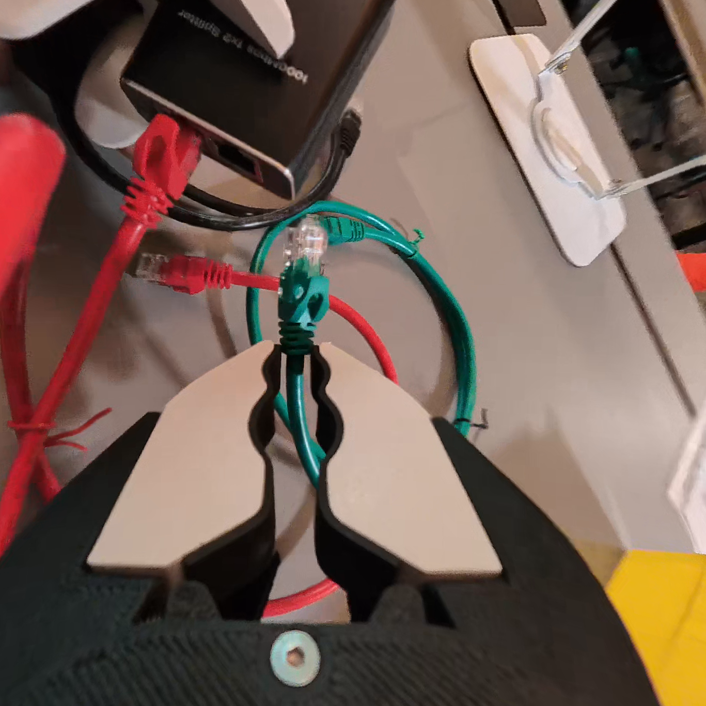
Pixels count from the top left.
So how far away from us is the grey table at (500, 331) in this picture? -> Somewhere near 12.9 inches.
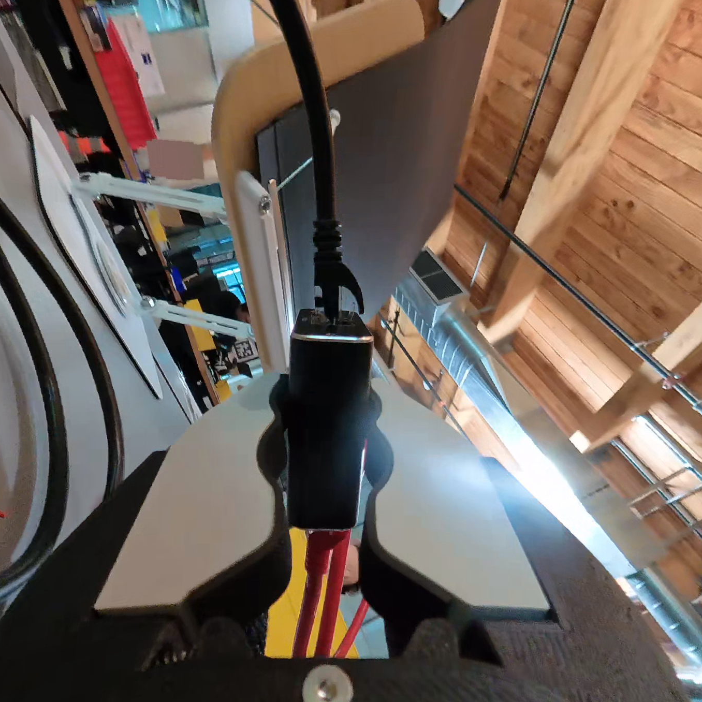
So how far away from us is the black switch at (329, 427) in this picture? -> Somewhere near 4.4 inches.
